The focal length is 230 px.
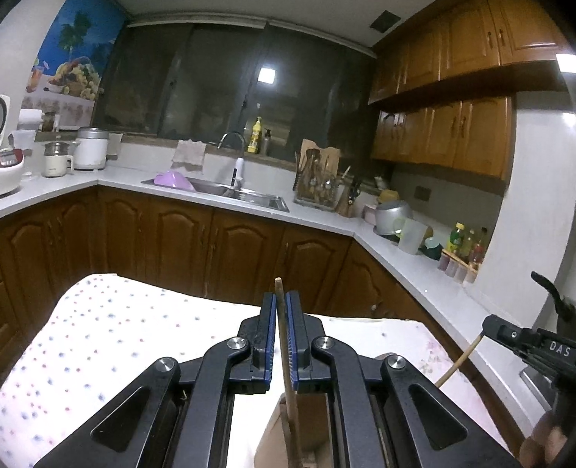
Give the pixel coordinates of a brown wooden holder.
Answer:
(274, 437)

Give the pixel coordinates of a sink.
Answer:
(229,191)

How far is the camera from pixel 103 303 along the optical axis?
306 mm

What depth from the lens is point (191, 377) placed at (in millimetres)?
62

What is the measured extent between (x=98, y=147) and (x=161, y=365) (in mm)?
1608

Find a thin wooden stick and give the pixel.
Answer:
[285, 354]

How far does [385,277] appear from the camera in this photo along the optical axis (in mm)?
830

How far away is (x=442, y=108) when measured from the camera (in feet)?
2.962

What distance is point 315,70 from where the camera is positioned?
1538 millimetres

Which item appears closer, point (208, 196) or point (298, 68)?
point (208, 196)

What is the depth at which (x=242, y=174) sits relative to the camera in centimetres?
145.1

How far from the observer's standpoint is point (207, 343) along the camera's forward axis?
0.320 metres

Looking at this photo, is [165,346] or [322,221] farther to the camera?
[322,221]

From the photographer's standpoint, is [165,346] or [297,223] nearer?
[165,346]

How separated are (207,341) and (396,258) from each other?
81.3cm

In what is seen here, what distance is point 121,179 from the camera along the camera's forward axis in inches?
40.26

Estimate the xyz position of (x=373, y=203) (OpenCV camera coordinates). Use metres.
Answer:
(0.652, -0.232, 1.697)

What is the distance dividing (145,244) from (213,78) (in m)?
1.351

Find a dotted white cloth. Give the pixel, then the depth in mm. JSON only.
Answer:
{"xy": [111, 331], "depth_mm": 262}

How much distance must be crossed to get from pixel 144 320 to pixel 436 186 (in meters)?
1.614

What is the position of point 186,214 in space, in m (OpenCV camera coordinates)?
(-0.487, -0.095, 1.054)
